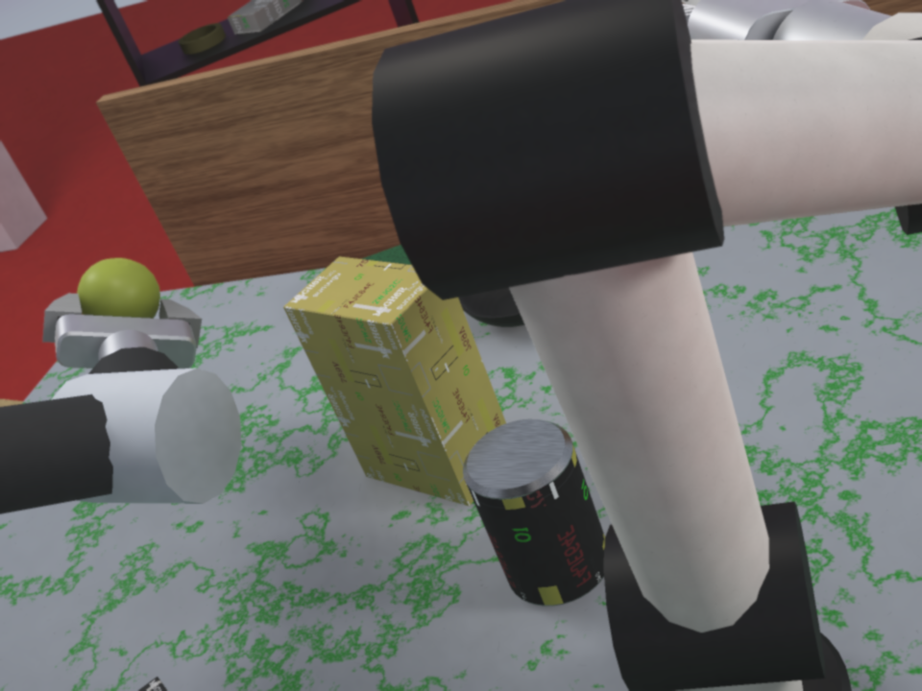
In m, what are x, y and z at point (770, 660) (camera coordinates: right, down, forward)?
(0.149, 0.152, 0.543)

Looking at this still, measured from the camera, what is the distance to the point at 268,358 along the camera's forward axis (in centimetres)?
114.8

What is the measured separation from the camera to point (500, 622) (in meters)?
0.765

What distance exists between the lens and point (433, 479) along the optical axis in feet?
2.870

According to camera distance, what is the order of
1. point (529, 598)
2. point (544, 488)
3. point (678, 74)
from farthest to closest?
point (529, 598) > point (544, 488) > point (678, 74)

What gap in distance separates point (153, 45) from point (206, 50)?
2.936 m

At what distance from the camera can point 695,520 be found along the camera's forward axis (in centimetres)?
48.0

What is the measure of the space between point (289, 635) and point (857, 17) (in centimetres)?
55.6

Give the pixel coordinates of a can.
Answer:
(537, 511)

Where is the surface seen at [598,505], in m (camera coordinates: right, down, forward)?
(0.101, 0.117, 0.826)

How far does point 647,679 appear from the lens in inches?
22.24

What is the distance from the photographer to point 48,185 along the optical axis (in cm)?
397.9

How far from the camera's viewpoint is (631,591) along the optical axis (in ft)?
1.834

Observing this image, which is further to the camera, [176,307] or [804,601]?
[176,307]

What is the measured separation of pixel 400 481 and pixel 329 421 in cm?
14.0

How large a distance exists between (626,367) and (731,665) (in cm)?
21.5

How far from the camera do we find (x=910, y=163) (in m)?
0.436

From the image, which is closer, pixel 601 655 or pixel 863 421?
pixel 601 655
